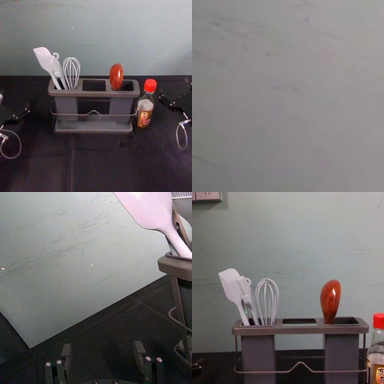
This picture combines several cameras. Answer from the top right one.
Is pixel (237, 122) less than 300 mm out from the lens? nope
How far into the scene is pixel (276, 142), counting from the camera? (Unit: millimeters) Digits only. 678
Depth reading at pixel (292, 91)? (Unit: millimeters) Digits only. 660
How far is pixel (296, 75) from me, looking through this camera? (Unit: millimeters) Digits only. 656
